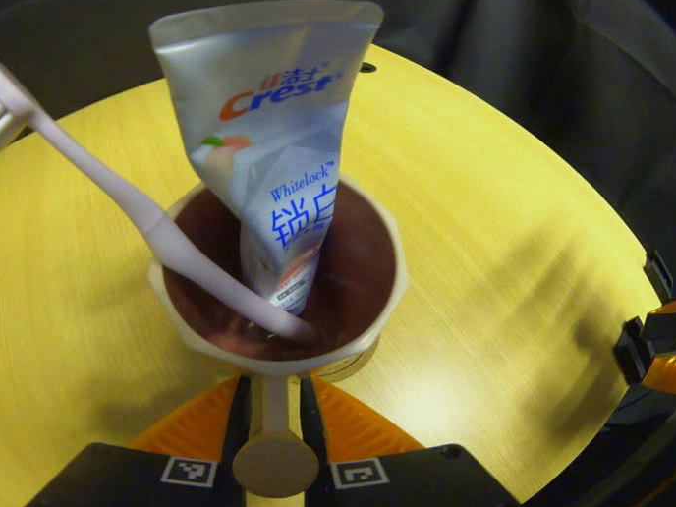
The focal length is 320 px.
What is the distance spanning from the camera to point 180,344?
0.608 feet

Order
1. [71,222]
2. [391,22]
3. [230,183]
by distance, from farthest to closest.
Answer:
[391,22] > [71,222] > [230,183]

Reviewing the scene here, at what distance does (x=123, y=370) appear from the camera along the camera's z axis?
0.540ft

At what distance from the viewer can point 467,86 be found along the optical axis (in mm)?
696

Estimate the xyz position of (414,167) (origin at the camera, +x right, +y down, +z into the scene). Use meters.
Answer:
(0.083, -0.100, 0.315)

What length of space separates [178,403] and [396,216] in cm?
23.8

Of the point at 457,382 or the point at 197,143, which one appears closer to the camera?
the point at 197,143

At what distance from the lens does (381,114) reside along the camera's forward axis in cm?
36.5

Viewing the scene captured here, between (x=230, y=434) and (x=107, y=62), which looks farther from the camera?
(x=107, y=62)

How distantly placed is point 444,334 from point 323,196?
6.98 inches

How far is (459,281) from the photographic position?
24.5 centimetres

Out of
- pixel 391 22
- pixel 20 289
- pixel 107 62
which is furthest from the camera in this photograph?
pixel 391 22

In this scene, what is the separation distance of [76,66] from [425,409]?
0.568m

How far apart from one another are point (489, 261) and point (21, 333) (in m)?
0.409

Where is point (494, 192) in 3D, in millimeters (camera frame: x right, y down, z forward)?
(175, -73, 311)

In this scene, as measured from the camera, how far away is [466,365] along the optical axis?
0.207 m

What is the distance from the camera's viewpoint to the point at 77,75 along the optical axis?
24.6 cm

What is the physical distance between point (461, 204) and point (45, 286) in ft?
1.286

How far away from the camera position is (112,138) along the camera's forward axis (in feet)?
0.922

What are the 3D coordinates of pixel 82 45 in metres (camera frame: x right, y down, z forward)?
(-0.308, -0.307, 0.211)

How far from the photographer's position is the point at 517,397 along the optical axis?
0.196 metres

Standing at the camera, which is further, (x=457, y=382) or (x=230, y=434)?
(x=457, y=382)

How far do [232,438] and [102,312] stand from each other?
0.570 ft
